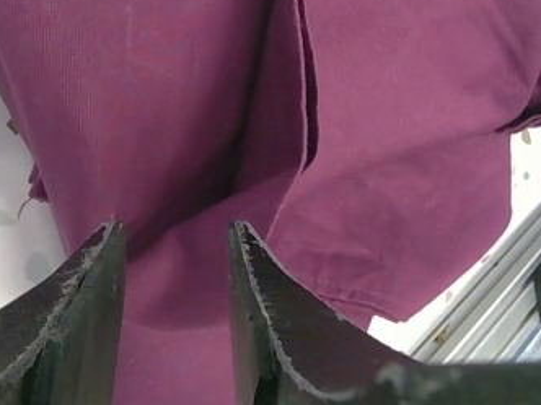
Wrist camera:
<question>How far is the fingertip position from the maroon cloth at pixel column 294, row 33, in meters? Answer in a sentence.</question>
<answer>The distance separating the maroon cloth at pixel column 294, row 33 from the fingertips is 0.083 m.</answer>
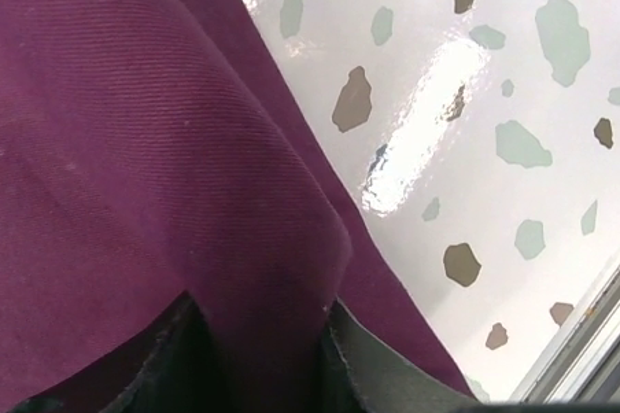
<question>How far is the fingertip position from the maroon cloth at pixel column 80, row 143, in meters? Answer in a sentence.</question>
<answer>The distance separating the maroon cloth at pixel column 80, row 143 from the fingertips is 0.062 m.</answer>
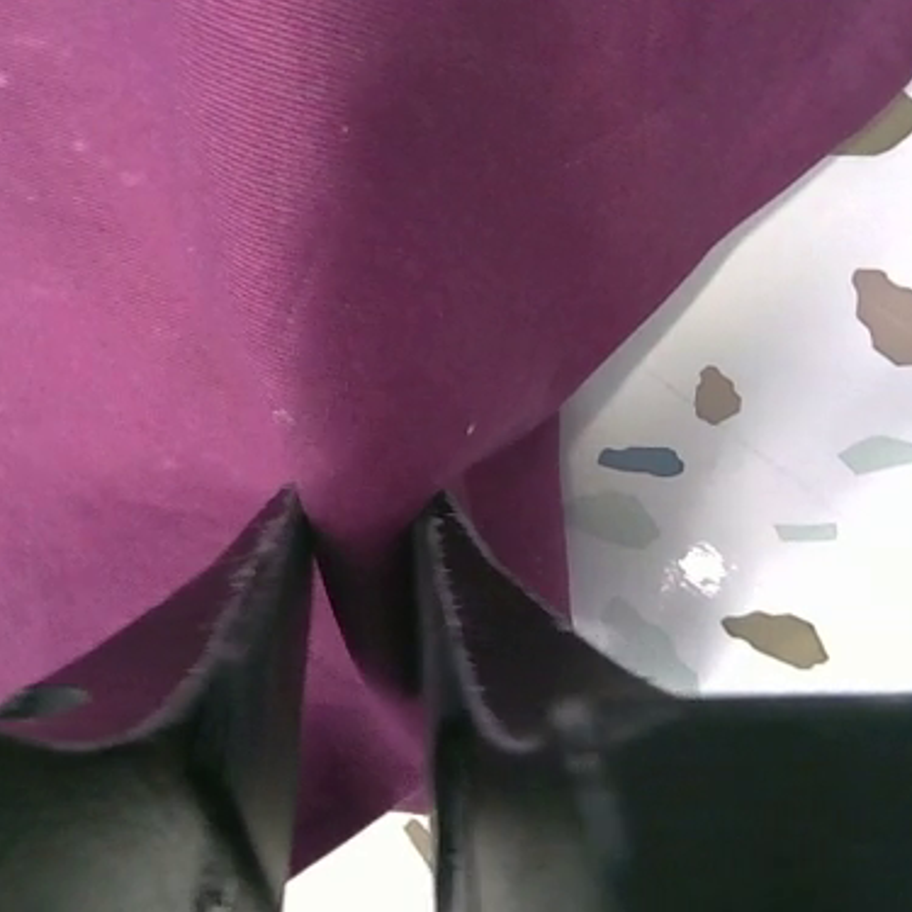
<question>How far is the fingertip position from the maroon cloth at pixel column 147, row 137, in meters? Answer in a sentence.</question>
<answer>The distance separating the maroon cloth at pixel column 147, row 137 from the fingertips is 0.064 m.</answer>
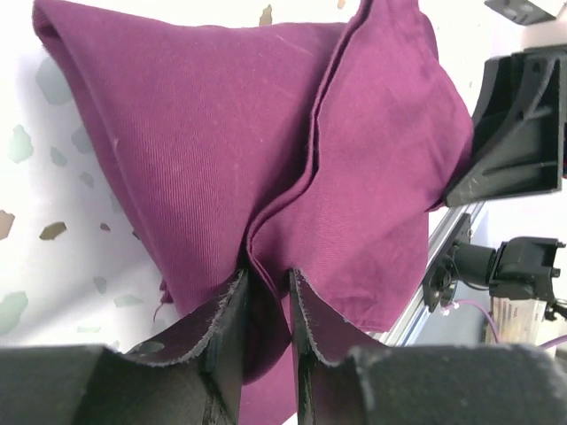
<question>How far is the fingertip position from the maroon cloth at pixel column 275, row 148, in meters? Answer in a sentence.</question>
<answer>The distance separating the maroon cloth at pixel column 275, row 148 from the fingertips is 0.055 m.</answer>
